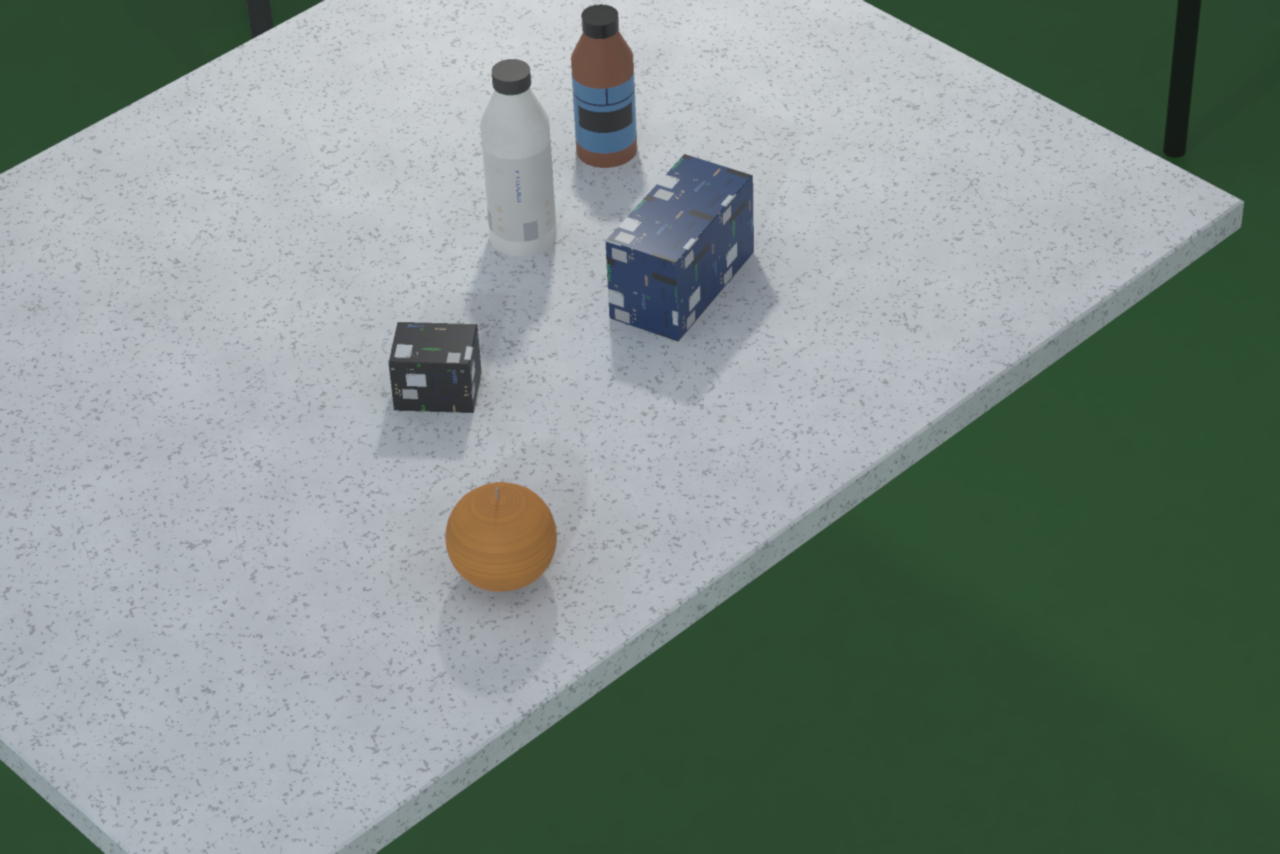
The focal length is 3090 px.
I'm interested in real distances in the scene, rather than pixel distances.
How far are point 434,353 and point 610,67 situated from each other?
0.322 metres

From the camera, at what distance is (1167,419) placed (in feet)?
11.415

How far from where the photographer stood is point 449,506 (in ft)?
7.346

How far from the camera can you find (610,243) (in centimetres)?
233.8

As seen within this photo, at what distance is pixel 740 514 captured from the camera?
2223 mm

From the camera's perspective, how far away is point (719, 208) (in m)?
2.363

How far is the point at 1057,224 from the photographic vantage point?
2.459m

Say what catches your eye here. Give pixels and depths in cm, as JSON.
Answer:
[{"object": "box", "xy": [680, 247], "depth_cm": 232.9}]

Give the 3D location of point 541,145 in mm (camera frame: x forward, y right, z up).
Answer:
(2391, -76, 218)

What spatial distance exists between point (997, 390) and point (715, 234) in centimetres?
24.6

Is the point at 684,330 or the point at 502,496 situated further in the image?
the point at 684,330

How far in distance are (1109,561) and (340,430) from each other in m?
1.251

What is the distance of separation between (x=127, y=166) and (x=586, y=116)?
38.6 centimetres

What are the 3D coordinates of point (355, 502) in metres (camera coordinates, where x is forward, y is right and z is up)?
(2.246, -0.207, -0.055)

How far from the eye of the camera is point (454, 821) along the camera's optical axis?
3.072 m

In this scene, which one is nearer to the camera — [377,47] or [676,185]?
[676,185]

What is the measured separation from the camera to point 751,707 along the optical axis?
3173mm

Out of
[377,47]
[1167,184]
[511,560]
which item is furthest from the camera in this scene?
[377,47]
